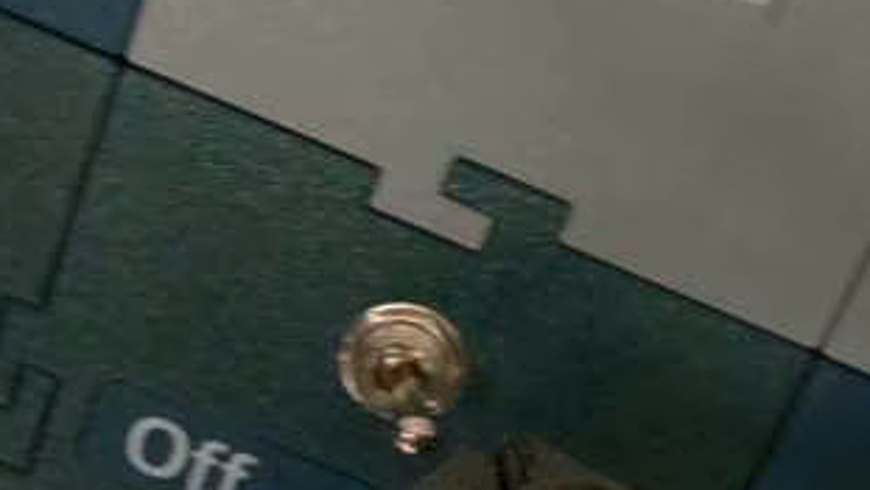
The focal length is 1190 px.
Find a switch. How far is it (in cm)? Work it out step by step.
Pixel: (404, 362)
Edges: (359, 315), (449, 410)
Span in pixels = sqrt((449 - 359)^2 + (410 - 315)^2) = 131 px
Physical span ≈ 1.8 cm
Depth = focal length * physical span / span in pixels = 1190 * 1.8 / 131 = 16.4 cm
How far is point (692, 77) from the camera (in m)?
0.15
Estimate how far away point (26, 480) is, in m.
0.17
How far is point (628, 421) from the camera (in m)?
0.16
